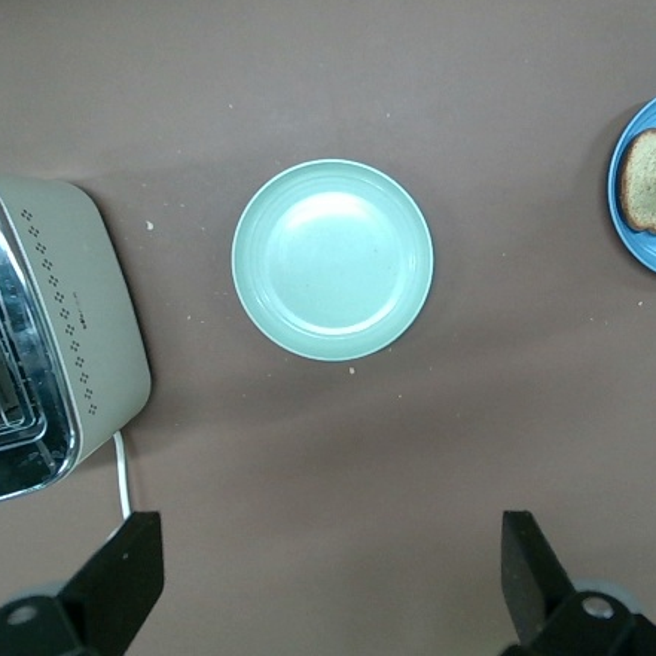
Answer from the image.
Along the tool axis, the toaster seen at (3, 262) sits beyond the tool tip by 0.248 meters.
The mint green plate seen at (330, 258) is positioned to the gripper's left.
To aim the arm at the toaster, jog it 0.251 meters to the left and 0.071 meters up.
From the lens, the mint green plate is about 0.584 meters away.
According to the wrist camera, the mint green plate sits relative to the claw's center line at 0.073 meters up.
